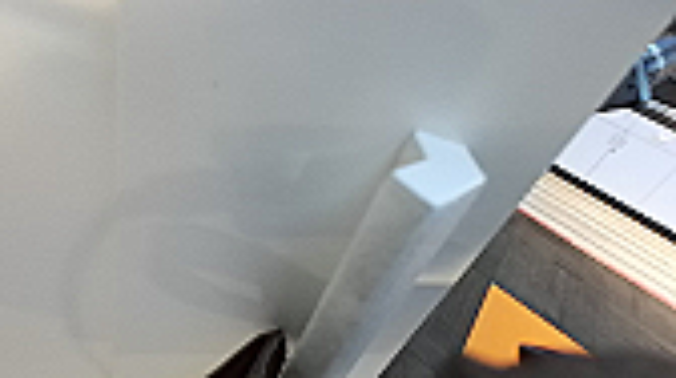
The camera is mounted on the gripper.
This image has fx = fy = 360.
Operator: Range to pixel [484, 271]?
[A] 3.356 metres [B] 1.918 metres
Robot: B
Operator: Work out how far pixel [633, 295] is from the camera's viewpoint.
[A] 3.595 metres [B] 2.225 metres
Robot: B
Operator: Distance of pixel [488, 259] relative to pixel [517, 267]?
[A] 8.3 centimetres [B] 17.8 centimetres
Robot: B
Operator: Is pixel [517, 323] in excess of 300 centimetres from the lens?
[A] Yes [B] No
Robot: B
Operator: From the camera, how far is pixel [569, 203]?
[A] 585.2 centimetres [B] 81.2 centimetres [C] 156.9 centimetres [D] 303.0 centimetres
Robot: D
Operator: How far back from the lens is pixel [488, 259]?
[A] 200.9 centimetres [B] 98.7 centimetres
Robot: A
